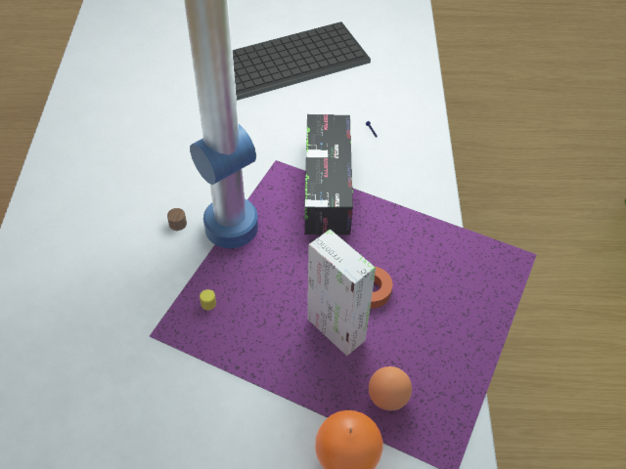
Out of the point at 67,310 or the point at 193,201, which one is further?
the point at 193,201

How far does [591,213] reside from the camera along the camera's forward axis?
209.9 cm

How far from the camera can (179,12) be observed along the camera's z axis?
151.2 cm

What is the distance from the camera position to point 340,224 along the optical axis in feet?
3.702

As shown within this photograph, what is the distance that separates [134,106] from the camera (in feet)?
4.365

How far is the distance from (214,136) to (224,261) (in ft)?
0.750

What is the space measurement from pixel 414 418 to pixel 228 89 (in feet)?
1.605

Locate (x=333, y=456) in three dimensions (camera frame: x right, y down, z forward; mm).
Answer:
(24, 263, 863)

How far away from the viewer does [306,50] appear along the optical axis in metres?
1.413

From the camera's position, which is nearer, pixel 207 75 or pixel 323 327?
pixel 207 75

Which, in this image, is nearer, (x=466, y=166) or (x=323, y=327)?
(x=323, y=327)

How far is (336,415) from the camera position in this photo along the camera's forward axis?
89.2cm

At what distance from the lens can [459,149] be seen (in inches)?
88.73

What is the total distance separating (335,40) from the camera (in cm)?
143.4

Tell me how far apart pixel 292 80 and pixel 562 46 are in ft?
5.158

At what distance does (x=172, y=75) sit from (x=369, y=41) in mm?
396

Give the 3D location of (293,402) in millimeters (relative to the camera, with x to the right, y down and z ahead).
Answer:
(-25, 224, 972)

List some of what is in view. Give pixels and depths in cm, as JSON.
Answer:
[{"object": "keyboard", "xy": [295, 59], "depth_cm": 139.6}]
